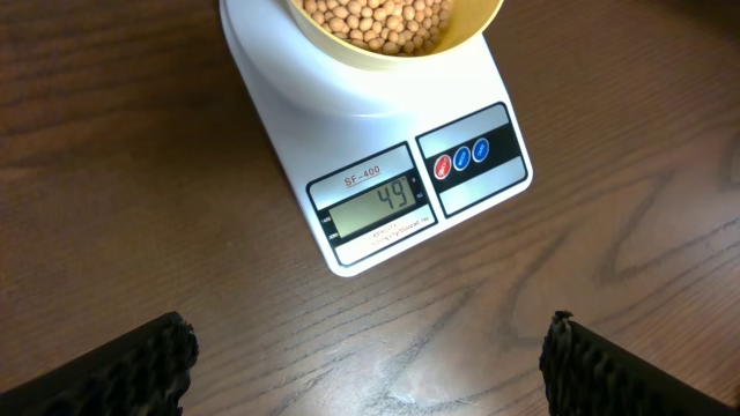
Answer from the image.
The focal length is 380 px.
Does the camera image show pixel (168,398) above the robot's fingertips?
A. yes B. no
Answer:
B.
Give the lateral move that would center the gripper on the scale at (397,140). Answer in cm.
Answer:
1.5 cm to the right.
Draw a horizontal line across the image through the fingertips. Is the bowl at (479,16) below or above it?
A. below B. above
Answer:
B.
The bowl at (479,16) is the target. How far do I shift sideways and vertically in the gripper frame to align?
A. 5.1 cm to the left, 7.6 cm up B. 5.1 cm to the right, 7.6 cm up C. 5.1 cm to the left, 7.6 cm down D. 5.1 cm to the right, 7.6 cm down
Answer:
B.
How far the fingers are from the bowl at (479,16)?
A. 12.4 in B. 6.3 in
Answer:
B.
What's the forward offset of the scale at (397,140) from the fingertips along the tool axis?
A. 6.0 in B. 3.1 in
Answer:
A.
